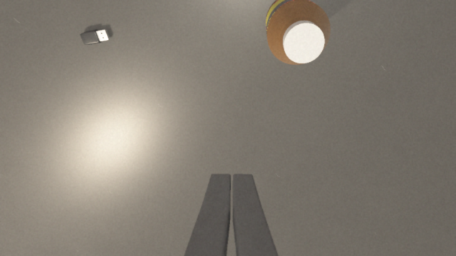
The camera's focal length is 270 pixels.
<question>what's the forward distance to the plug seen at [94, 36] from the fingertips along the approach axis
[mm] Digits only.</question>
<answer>262</answer>
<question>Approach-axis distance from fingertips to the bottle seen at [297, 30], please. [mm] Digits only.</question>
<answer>130</answer>
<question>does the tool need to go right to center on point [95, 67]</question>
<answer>nope</answer>
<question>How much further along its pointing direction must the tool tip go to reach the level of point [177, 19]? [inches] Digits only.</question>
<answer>10.3</answer>
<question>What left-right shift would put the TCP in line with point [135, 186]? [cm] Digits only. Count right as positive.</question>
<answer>-16.3</answer>
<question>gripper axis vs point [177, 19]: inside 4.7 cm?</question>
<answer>nope</answer>
